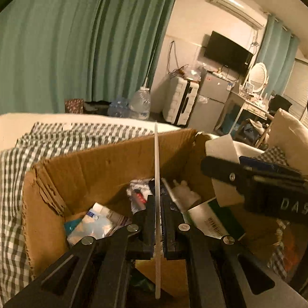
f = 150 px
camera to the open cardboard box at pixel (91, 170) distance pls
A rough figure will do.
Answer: 18 cm
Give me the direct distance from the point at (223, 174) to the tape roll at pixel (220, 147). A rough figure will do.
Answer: 4 cm
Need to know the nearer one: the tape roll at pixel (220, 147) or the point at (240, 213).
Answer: the tape roll at pixel (220, 147)
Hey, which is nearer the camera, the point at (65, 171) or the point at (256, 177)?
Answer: the point at (256, 177)
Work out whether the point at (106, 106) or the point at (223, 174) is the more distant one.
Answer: the point at (106, 106)
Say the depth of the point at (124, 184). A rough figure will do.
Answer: 24 cm
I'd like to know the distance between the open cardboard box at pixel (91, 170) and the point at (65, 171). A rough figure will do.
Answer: 4 cm
